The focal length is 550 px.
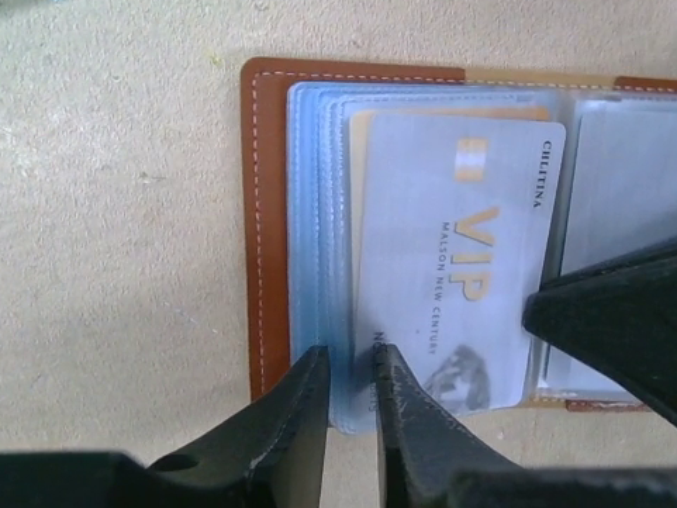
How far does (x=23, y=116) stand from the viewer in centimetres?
13.4

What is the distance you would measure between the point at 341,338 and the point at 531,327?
0.179 feet

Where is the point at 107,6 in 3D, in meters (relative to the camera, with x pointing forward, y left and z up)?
(0.130, 0.053, 0.057)

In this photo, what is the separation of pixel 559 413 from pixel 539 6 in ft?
0.423

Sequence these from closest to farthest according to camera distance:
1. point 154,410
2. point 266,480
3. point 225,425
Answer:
point 266,480 → point 225,425 → point 154,410

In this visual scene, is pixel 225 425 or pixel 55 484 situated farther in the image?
pixel 225 425

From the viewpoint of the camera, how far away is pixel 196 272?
150 mm

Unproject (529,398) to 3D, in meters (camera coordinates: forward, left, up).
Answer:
(0.169, -0.061, -0.046)

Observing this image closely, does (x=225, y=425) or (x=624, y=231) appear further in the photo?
(x=624, y=231)

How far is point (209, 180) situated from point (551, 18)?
101mm

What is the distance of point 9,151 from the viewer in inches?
5.35

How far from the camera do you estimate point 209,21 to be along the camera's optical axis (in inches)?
5.28

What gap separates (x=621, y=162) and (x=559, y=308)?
0.146 feet

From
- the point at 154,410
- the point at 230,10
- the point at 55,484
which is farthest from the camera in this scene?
the point at 154,410

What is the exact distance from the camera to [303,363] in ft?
0.414

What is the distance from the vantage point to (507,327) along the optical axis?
0.506 feet

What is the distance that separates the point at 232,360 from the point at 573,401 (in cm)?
11.2

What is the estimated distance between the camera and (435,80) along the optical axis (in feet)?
0.475

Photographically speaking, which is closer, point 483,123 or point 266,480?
point 266,480

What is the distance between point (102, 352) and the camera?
0.500ft

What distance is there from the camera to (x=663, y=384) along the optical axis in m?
0.132

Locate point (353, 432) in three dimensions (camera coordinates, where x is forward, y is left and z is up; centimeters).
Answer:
(15.8, -0.5, -5.2)

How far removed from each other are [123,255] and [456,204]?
0.088 meters
